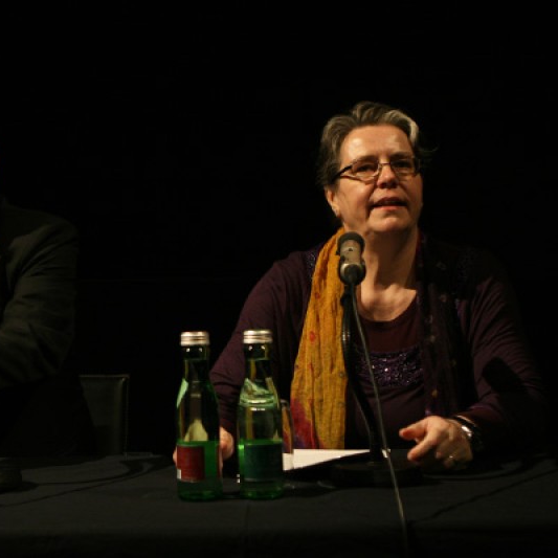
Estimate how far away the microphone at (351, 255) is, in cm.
344.3
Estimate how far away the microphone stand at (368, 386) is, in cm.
345.1
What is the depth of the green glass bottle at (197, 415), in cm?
340.5
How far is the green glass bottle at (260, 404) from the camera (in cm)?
342.5
